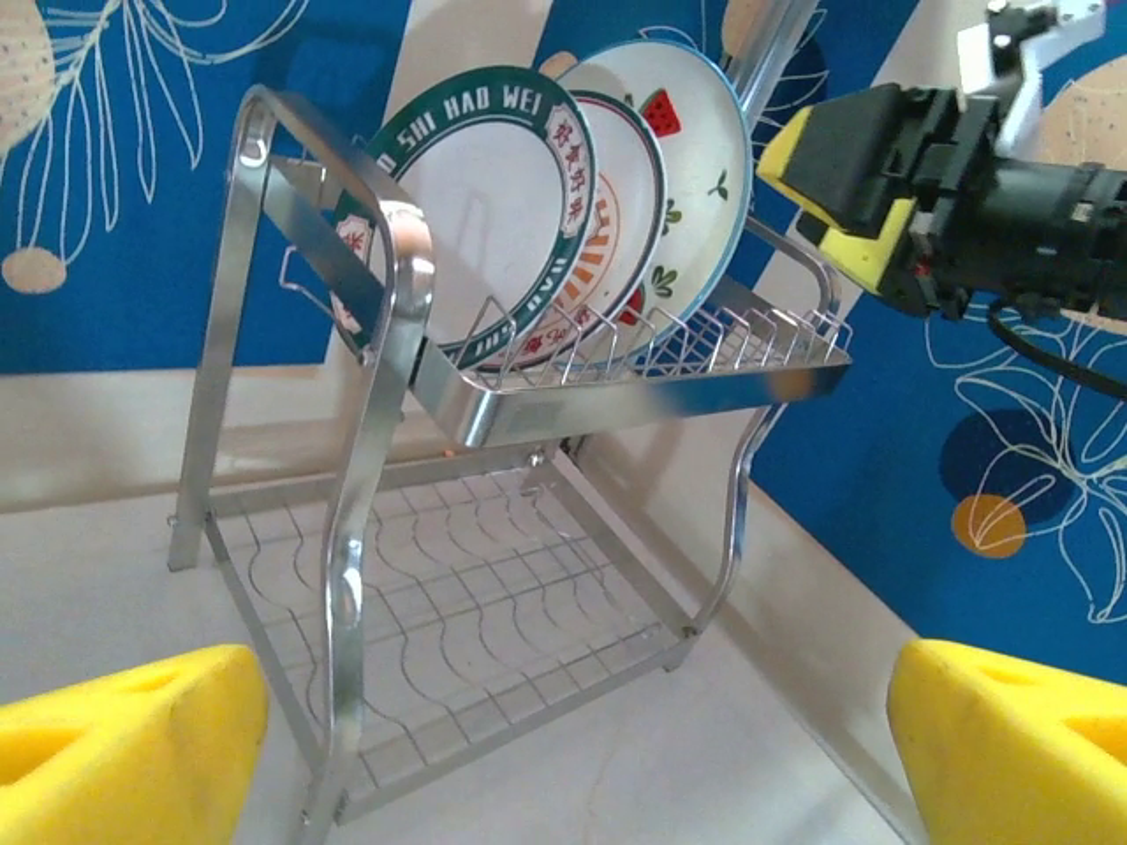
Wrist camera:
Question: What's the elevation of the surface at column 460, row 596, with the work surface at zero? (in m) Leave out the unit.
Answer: 0.034

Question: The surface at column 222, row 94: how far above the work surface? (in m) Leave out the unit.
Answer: 0.356

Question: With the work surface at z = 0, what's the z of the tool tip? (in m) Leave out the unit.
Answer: 0.433

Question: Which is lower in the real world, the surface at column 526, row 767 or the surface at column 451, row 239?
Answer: surface at column 526, row 767

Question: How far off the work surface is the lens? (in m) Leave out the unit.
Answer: 0.506

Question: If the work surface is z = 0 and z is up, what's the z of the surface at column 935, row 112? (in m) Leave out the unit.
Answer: 0.521

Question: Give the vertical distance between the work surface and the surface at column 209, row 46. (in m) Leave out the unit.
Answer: 0.384

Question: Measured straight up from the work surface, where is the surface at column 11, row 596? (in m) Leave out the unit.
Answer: 0.000

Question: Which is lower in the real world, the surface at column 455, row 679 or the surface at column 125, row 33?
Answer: surface at column 455, row 679

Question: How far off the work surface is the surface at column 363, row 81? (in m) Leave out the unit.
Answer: 0.387

